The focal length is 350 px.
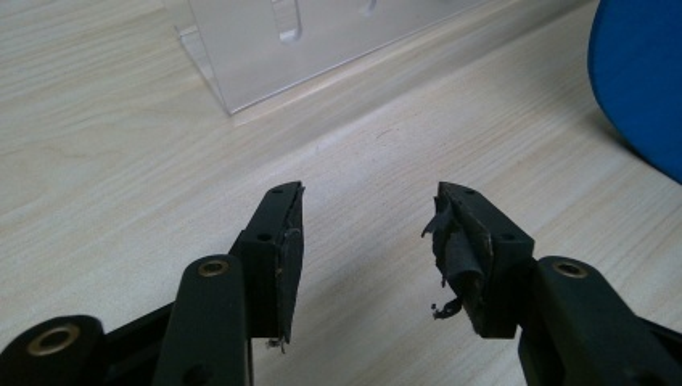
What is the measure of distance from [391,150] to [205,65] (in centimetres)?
10.5

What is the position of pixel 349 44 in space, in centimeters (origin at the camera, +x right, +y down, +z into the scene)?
(0.4, -7.3, 17.1)

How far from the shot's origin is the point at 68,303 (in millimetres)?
122

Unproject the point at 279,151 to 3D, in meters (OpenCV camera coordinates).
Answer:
(-0.028, -0.018, 0.156)

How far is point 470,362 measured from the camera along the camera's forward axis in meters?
0.119

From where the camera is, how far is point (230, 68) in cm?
14.1

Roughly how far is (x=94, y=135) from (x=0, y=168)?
0.037 meters

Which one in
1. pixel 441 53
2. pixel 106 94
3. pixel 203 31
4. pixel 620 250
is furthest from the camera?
pixel 441 53

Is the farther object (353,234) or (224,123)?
(224,123)

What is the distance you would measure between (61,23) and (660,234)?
310 mm

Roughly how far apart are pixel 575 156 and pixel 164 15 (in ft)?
0.747

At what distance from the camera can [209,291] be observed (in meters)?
0.062

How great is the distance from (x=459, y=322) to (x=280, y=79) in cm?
12.7

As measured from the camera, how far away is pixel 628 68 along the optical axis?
0.153 meters

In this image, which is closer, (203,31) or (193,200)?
(203,31)

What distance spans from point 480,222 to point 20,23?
0.251 m

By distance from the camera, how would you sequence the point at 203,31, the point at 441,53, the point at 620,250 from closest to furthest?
the point at 203,31 < the point at 620,250 < the point at 441,53

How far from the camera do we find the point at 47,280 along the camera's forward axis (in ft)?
0.411

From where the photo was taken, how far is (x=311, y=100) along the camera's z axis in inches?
6.73

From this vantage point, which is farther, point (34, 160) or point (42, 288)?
point (34, 160)

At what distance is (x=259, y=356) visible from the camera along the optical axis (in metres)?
0.117

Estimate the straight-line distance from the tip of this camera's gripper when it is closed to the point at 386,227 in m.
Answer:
0.030

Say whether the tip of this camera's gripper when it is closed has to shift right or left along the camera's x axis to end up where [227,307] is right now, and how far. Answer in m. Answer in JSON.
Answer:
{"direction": "left", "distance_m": 0.029}

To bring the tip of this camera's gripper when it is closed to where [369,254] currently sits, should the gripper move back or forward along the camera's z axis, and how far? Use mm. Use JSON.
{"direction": "forward", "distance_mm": 22}

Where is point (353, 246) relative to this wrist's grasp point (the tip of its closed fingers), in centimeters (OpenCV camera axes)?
(-0.5, 1.3, 2.3)

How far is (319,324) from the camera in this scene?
4.82 inches

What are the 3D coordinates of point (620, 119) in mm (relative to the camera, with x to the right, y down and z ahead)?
(130, -34, 161)
